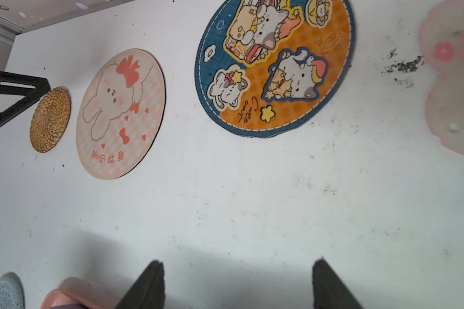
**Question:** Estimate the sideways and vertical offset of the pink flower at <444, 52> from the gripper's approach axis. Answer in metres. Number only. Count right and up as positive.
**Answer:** +0.163, +0.041

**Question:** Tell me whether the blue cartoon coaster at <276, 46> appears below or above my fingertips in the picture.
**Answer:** above

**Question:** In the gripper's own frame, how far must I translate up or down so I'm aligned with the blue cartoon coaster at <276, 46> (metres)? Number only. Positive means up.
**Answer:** +0.030

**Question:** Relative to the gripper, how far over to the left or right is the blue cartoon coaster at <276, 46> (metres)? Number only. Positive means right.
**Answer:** +0.040

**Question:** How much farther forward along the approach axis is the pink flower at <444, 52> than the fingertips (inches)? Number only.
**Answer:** 5.9

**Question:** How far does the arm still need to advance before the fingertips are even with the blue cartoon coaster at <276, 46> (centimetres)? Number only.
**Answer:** 22.5

